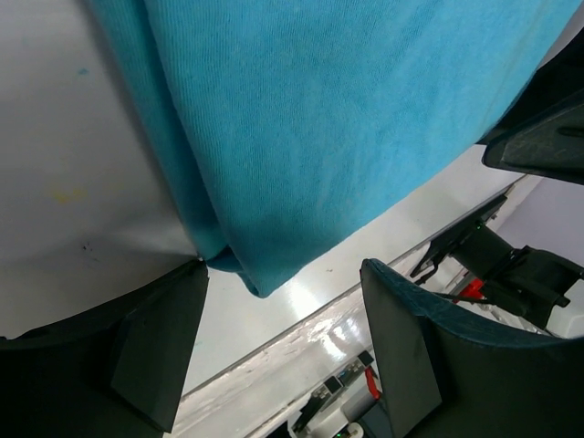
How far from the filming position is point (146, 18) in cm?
6.7

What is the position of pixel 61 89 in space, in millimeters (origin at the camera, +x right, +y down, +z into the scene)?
(-48, -28, 73)

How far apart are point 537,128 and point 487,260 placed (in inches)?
13.04

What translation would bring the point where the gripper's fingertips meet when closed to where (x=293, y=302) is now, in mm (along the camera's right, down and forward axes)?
(5, 42, 116)

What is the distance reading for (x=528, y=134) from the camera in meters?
0.18

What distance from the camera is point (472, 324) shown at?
0.253 ft

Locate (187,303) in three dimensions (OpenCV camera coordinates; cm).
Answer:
(-3.8, 2.8, 12.7)

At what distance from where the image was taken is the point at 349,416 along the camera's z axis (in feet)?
3.41

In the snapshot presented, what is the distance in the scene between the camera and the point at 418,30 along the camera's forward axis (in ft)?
0.35

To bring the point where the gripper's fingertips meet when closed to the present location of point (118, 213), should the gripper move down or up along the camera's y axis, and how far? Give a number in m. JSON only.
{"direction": "up", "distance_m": 0.020}

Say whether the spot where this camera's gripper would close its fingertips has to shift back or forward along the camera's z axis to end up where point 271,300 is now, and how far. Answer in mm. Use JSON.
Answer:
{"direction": "forward", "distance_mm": 85}

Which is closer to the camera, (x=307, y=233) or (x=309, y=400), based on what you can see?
(x=307, y=233)

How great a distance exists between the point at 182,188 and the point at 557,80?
22.0 centimetres

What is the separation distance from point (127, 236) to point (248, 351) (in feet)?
0.64

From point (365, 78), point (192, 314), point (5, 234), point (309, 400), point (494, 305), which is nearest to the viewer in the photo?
point (5, 234)

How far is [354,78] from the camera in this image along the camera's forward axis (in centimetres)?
10.6

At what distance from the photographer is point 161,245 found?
0.417ft

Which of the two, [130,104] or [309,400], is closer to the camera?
[130,104]

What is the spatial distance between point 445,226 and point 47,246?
0.42 meters

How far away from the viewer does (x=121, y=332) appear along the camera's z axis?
0.08 metres

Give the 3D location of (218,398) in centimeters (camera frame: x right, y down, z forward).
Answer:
(-6.7, 15.3, 31.1)

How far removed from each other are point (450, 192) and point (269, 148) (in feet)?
0.91

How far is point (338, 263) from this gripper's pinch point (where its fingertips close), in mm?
124

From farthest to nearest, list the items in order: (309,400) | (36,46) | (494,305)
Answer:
(309,400)
(494,305)
(36,46)

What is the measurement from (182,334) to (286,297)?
13.3cm

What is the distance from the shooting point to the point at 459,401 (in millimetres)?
63
